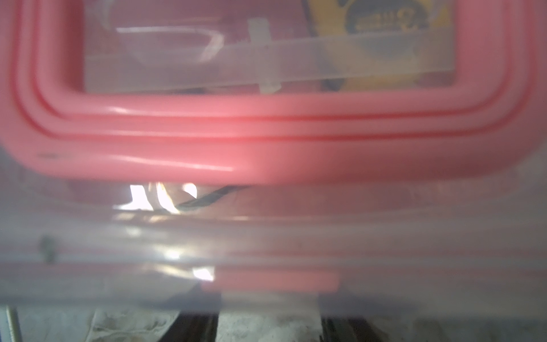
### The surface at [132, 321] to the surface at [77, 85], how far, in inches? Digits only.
6.3

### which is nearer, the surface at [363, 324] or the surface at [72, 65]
surface at [72, 65]

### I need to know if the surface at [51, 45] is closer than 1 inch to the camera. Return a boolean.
False

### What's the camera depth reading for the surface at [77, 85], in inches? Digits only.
2.6

